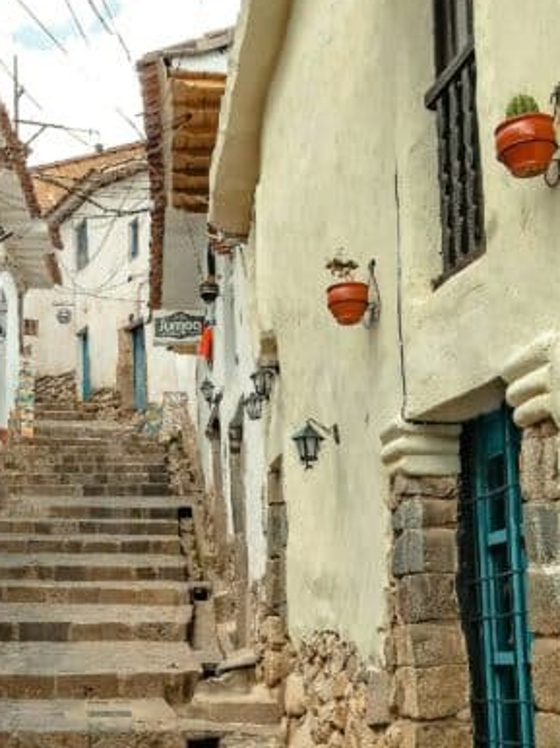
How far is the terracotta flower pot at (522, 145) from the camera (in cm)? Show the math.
Opposite edges: (527, 112), (526, 180)
Actual size ≈ 20.7 cm
Size in the image = √((527 − 526)² + (180 − 112)²) = 68 px
Focal length ≈ 1250 px
Depth = focal length × actual size ÷ size in the image = 1250 × 20.7 ÷ 68 = 380.5 cm
